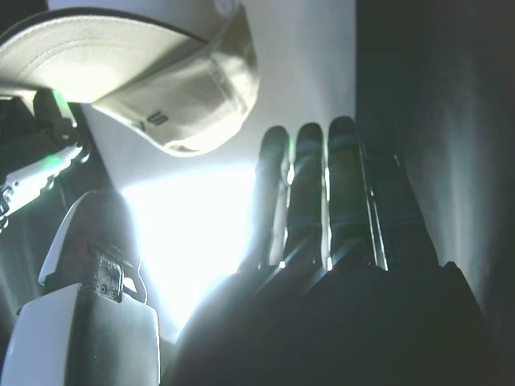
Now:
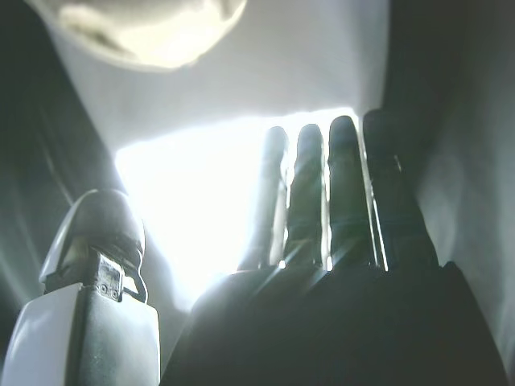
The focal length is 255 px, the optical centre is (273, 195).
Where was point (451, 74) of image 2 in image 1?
[404, 142]
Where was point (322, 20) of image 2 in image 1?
[303, 95]
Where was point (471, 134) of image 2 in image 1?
[422, 190]
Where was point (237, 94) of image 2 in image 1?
[231, 147]
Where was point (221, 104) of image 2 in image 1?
[217, 154]
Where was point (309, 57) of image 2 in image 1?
[292, 122]
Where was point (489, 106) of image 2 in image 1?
[433, 169]
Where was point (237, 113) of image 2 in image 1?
[230, 162]
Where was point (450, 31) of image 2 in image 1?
[402, 110]
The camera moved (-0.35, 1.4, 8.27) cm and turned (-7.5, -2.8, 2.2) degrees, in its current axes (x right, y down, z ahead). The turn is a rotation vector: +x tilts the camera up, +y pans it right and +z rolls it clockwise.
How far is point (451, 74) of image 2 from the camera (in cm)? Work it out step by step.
Same point in image 1: (404, 142)
Lens distortion: too large to triangulate
Depth by eye ≈ 42.3 cm
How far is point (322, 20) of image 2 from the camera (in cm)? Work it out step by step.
Same point in image 1: (303, 95)
Lens distortion: too large to triangulate
Depth by eye ≈ 42.8 cm
